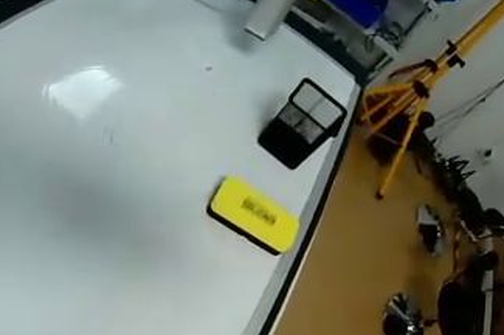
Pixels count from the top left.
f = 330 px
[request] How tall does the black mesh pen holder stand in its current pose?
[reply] It stands 9.7 cm high.
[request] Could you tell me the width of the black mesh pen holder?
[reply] Roughly 7.0 cm.
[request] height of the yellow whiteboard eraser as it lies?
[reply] I'd say 2.7 cm.
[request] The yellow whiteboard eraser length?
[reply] 11.1 cm.
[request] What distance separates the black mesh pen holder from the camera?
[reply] It's 38.9 cm away.
